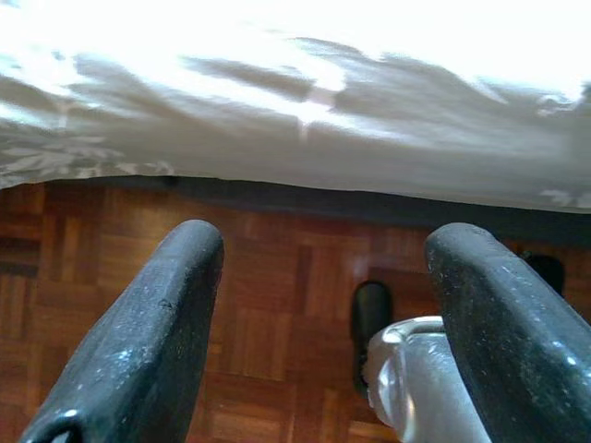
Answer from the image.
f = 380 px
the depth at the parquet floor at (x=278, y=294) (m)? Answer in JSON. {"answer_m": 0.717}
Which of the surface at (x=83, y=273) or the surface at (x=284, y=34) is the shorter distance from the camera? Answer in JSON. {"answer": "surface at (x=284, y=34)"}
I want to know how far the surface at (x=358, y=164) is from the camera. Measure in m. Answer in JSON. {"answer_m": 0.290}
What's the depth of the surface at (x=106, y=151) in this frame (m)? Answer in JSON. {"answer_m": 0.312}
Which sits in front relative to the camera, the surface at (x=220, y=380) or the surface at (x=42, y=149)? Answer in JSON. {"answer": "surface at (x=42, y=149)"}
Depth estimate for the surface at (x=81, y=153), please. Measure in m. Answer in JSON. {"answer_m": 0.326}
